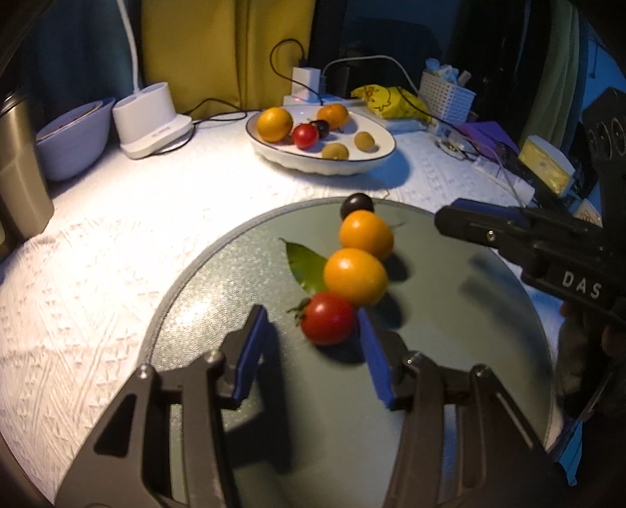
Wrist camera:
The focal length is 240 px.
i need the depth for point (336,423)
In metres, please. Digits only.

0.096

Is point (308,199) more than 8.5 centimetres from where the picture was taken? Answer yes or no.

Yes.

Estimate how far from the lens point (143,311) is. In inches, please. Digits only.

4.7

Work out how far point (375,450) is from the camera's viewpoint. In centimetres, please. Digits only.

8.6

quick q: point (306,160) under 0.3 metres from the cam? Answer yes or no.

Yes.

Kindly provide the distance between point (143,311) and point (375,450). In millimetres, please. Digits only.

154

